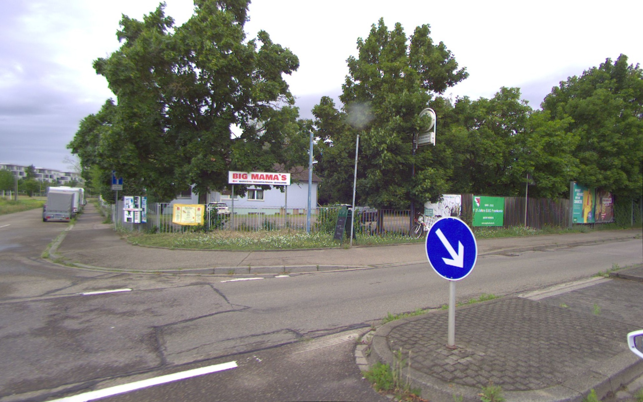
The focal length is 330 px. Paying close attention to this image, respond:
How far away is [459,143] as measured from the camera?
15.3 metres

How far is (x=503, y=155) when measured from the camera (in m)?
20.9

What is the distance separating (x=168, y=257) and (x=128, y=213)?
6.26m

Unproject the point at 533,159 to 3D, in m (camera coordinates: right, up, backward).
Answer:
(11.07, 2.25, -17.40)

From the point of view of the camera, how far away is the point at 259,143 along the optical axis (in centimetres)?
1452

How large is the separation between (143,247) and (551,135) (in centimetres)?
1966

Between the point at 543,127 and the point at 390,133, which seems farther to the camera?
the point at 543,127

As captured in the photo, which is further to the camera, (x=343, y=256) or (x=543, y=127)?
(x=543, y=127)

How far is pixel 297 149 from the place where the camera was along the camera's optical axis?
14.6 metres

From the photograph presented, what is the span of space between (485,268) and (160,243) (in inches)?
359

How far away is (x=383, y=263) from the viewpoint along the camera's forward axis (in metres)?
8.35

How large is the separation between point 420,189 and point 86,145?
43.3ft

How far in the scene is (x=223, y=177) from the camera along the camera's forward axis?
1529cm

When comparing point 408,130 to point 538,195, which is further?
point 538,195

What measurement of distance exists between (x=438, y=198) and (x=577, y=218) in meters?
13.3

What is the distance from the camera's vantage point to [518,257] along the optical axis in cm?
969

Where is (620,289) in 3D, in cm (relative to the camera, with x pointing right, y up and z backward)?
(553, -154, -615)

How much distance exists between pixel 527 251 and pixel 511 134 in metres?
9.16

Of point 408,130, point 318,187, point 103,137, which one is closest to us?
point 103,137

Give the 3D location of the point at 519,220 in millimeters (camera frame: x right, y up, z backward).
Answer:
(10725, -891, -18070)

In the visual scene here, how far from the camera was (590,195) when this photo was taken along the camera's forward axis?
908 inches

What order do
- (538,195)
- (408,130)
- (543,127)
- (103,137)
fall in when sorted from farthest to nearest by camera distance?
(538,195) > (543,127) > (408,130) > (103,137)

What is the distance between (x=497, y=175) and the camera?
19010mm
